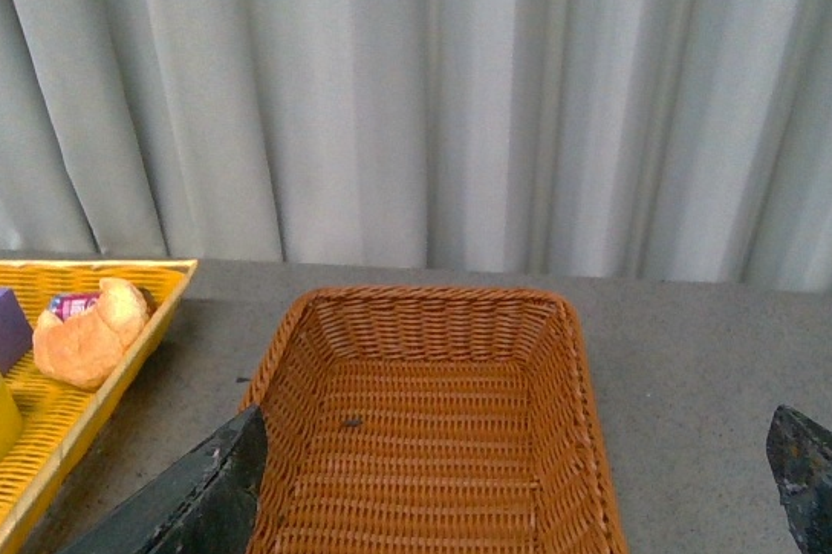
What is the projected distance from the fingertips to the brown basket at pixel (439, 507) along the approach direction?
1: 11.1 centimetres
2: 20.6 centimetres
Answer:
2
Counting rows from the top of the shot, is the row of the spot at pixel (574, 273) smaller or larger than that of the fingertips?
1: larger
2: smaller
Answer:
2
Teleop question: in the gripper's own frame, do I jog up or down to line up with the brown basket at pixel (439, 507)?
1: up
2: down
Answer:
2
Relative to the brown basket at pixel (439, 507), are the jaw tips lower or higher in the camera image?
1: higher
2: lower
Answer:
1
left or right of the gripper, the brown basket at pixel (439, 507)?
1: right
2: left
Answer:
2
